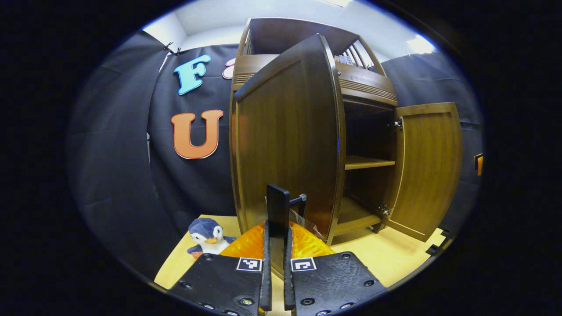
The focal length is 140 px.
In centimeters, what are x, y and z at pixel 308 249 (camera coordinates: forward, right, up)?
(7.9, 2.0, -7.1)

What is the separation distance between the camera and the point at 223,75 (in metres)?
0.638

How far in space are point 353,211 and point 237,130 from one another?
592mm

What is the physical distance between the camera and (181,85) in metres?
0.572

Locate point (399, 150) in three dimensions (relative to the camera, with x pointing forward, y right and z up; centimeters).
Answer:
(34.1, 40.2, 3.9)

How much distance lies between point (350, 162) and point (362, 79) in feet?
1.011

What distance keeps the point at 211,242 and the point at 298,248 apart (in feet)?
1.072

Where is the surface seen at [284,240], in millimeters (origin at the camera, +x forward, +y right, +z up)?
(102, 5, -77)

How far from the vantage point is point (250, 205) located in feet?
0.978

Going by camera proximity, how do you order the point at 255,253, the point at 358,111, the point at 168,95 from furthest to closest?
the point at 168,95
the point at 358,111
the point at 255,253

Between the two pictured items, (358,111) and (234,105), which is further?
(358,111)

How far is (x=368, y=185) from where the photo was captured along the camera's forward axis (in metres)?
0.533

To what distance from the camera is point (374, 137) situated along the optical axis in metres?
0.473

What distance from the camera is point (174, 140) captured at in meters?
0.610

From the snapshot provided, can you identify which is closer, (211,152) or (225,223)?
(225,223)

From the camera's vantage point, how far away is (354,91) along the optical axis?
0.307 metres

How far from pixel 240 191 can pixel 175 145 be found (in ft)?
1.902

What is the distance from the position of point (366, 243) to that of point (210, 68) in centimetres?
128.9

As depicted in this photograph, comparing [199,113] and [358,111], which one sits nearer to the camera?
[358,111]

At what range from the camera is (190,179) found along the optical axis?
2.162ft

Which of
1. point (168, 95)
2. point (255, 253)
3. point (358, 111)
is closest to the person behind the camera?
point (255, 253)

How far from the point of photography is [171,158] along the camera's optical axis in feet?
2.017

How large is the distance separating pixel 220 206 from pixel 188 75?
92.3 centimetres
